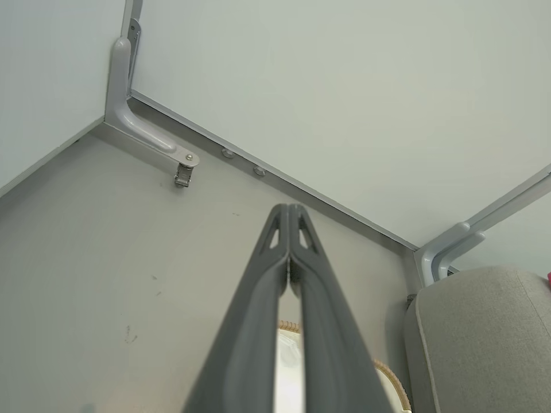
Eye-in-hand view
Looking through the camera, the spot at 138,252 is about 19 in away.
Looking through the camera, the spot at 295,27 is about 20 in away.
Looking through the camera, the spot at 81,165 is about 21 in away.
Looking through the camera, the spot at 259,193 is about 29 in away.
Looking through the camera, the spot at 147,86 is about 24 in away.
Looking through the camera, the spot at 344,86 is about 22 in away.
